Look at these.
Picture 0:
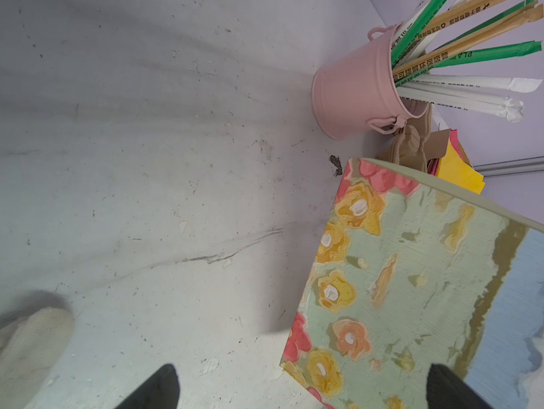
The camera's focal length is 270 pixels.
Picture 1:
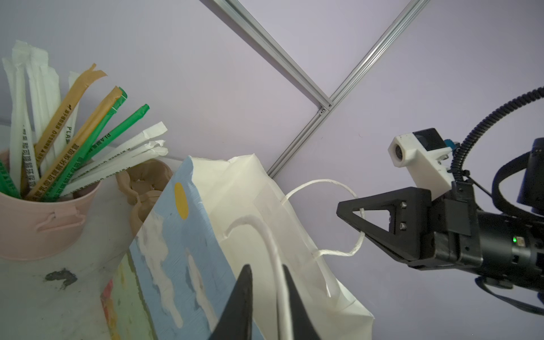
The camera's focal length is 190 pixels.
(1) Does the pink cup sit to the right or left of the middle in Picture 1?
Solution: left
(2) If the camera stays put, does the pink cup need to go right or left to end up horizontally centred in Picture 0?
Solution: left
